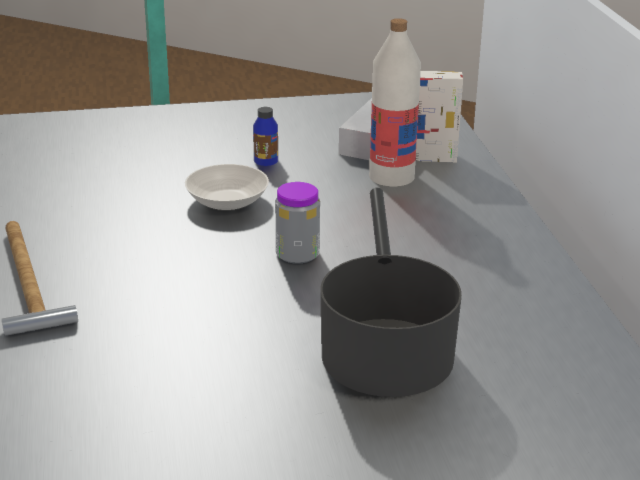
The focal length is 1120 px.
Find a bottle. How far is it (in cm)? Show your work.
Position in the image: (394, 109)
Edges: (391, 185), (399, 18)
Size in pixels = √((399 - 391)² + (185 - 18)²) = 167 px
Physical size ≈ 31.8 cm
Distance from the camera = focal length × physical size / size in pixels = 1120 × 31.8 / 167 = 213.3 cm
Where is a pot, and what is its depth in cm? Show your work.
Position in the image: (390, 304)
Edges: (321, 285), (460, 301)
Size in pixels = √((460 - 321)² + (301 - 285)²) = 140 px
Physical size ≈ 20.1 cm
Distance from the camera = focal length × physical size / size in pixels = 1120 × 20.1 / 140 = 160.8 cm
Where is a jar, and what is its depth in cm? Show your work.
Position in the image: (297, 222)
Edges: (297, 182), (297, 263)
Size in pixels = 263 - 182 = 81 px
Physical size ≈ 13.5 cm
Distance from the camera = focal length × physical size / size in pixels = 1120 × 13.5 / 81 = 186.7 cm
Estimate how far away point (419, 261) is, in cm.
166.1
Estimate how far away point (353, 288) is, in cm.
168.0
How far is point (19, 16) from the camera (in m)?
5.561
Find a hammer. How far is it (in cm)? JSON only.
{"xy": [31, 293], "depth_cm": 173.6}
